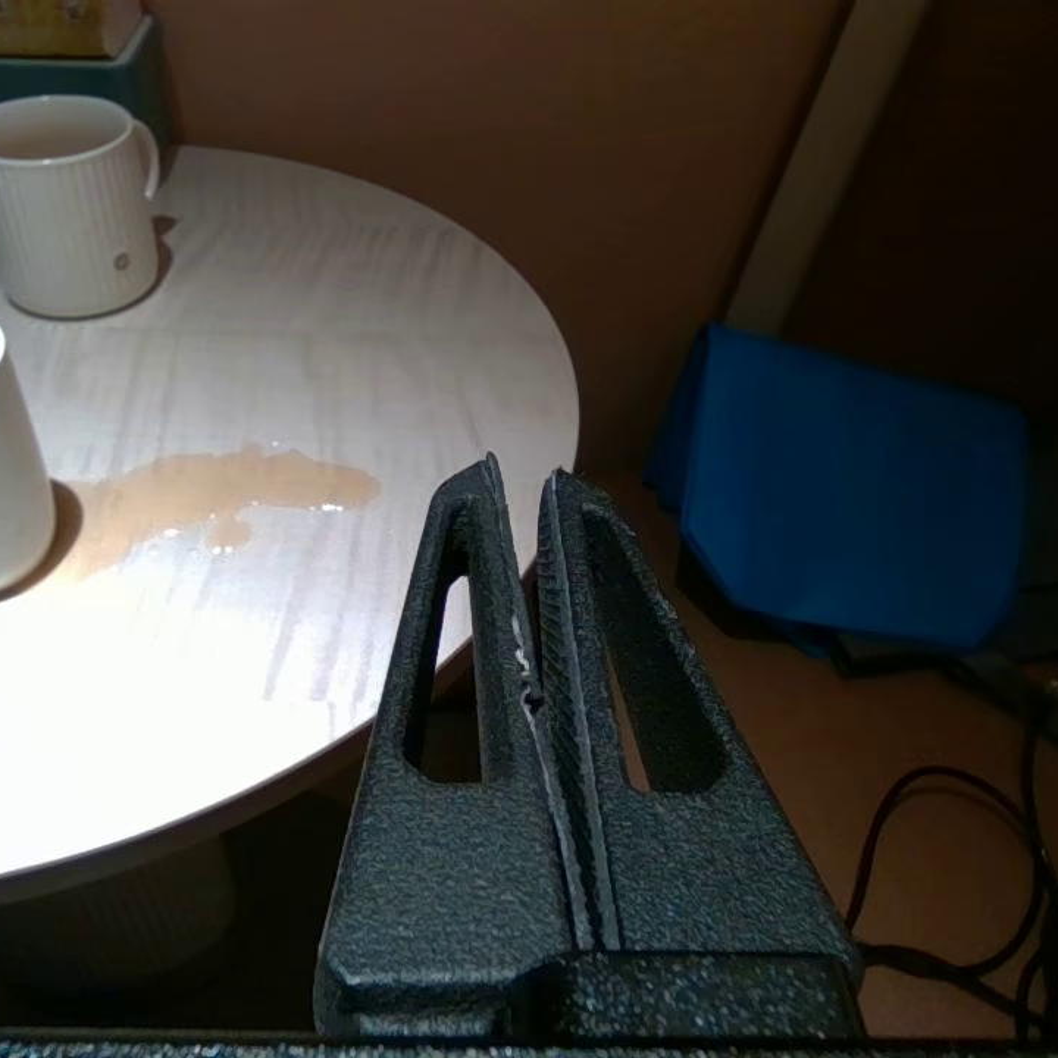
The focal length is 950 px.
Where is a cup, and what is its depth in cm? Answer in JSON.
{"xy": [38, 130], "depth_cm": 55.0}
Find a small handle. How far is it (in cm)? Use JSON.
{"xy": [150, 144], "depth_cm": 55.7}
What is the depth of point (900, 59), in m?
0.709
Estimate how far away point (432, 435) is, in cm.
48.5
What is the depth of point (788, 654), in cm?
78.0
